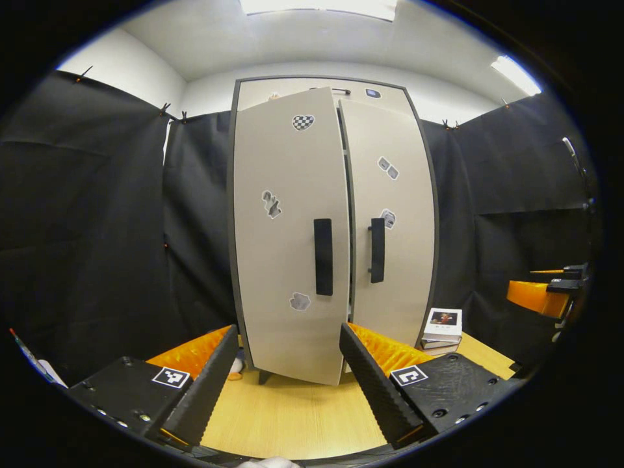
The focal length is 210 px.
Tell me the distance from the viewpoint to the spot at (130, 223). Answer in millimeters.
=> 612 millimeters
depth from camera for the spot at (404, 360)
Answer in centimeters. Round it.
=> 8 centimeters
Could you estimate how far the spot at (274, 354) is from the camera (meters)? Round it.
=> 0.41 meters
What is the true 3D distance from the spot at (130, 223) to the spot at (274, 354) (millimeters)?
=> 787 millimeters
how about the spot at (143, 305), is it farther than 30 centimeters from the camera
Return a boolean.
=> True
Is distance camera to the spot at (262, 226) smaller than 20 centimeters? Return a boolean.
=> False
